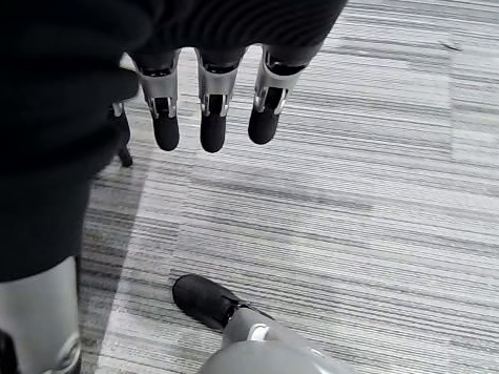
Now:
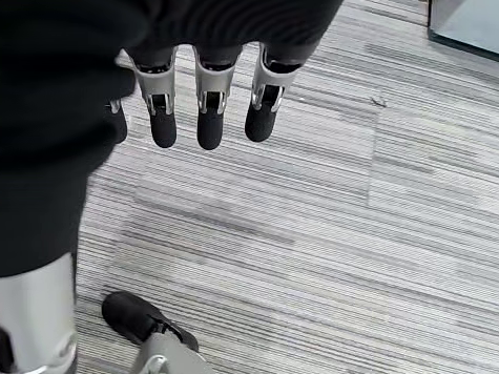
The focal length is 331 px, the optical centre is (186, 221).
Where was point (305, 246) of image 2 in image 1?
[385, 210]
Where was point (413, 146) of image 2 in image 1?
[496, 89]
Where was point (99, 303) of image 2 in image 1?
[168, 288]
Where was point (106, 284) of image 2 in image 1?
[173, 268]
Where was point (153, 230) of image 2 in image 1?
[215, 209]
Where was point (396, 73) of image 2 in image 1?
[465, 12]
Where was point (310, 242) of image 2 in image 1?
[390, 205]
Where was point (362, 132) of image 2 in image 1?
[436, 80]
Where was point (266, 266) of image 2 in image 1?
[343, 236]
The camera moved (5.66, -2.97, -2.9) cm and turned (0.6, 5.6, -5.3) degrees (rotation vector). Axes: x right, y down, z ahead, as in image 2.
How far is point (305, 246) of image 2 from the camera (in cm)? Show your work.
In image 1: (385, 210)
Lens distortion: small
Without the rotation = (385, 210) rotated by (-0.6, -5.6, 5.3) degrees = (343, 230)
Shift in x = 343 − 305 = 38 px
Pixels from centre = 343 − 186 = 157 px
Depth = (focal length × move right − pixels from centre × move ahead) / shift = (331 × 5.66 − 157 × (-2.9)) / 38 = (1873.46 − (-455.3)) / 38 = 2328.76 / 38 = 61.3 cm
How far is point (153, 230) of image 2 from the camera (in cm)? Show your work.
In image 1: (215, 209)
Lens distortion: small
Without the rotation = (215, 209) rotated by (-0.6, -5.6, 5.3) degrees = (183, 214)
Shift in x = 183 − 153 = 30 px
Pixels from centre = 183 − 186 = -3 px
Depth = (focal length × move right − pixels from centre × move ahead) / shift = (331 × 5.66 − (-3) × (-2.9)) / 30 = (1873.46 − 8.7) / 30 = 1864.76 / 30 = 62.2 cm
